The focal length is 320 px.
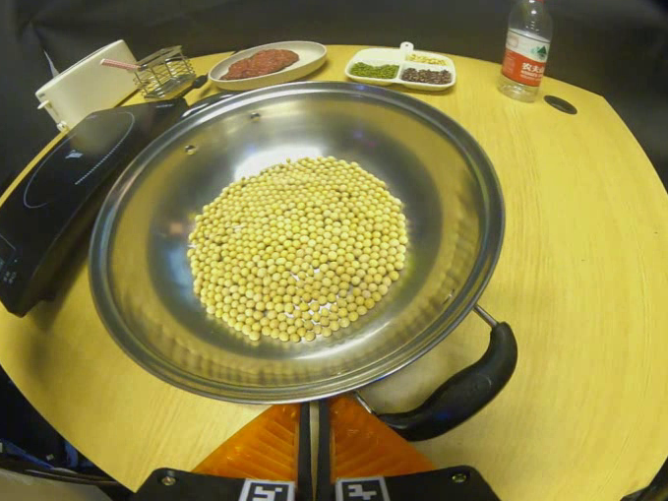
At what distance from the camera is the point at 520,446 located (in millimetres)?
142

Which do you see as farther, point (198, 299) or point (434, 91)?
point (434, 91)

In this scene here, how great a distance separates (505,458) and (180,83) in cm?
71.4

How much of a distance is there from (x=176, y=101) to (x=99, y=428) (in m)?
0.430

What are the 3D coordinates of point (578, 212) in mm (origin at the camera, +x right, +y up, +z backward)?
(244, 46, -243)

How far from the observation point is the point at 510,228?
242 mm

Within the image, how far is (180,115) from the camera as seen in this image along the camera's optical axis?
343 mm

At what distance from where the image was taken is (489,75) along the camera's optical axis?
1.366 feet

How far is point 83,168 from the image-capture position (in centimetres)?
28.6

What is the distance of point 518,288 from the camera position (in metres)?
0.209

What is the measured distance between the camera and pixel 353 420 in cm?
10.6

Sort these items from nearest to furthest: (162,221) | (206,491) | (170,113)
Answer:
(206,491)
(162,221)
(170,113)

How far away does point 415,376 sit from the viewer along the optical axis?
0.180 metres

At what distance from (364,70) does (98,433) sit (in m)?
0.595

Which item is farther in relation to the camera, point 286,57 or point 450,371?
point 286,57

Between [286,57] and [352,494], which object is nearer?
[352,494]

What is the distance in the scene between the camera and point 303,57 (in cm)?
48.7

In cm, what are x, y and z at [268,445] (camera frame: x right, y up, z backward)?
(-2.1, -7.5, -8.7)

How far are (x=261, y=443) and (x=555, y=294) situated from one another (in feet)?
0.759

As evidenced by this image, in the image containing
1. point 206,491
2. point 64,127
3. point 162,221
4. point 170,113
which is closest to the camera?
point 206,491

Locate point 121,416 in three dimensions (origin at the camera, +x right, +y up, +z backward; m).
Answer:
(-0.159, -0.143, -0.168)

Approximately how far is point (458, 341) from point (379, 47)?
0.610 metres

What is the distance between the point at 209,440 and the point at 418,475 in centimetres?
15.9
